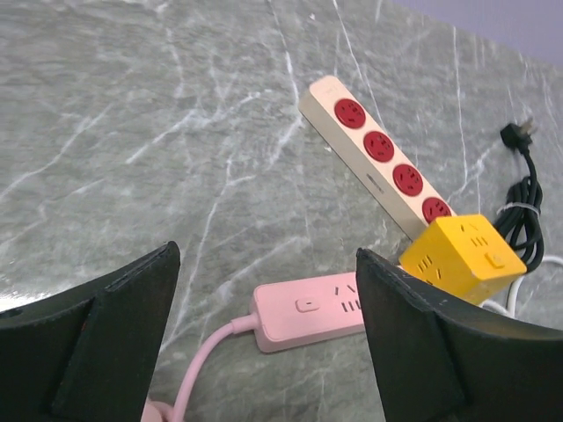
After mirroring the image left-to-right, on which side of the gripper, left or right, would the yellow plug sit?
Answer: left
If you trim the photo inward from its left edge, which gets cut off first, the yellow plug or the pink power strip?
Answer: the pink power strip
